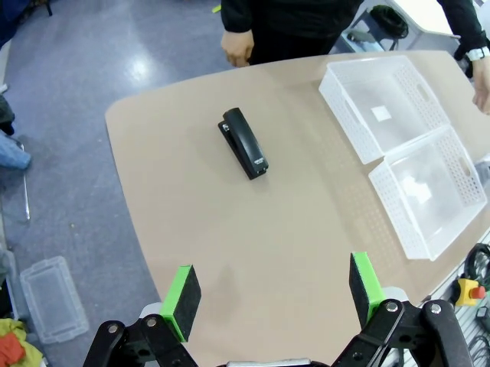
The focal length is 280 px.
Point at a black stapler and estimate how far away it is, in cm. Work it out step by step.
Pixel: (235, 129)
Opposite edges: (226, 113), (261, 174)
Size in the image = √((261 - 226)² + (174 - 113)²) = 70 px
True size ≈ 11.7 cm
Distance from the camera = focal length · true size / size in the image = 280 · 11.7 / 70 = 46.8 cm
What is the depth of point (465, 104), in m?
0.707
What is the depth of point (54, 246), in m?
1.168
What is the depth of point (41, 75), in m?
1.450
